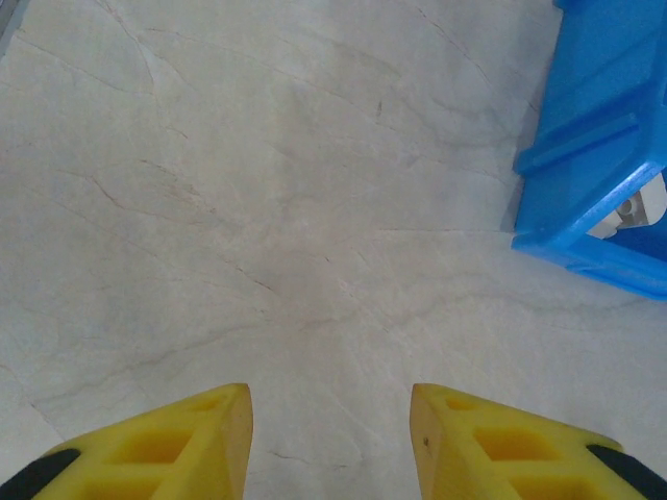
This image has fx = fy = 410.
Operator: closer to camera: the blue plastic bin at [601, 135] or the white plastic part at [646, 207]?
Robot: The blue plastic bin.
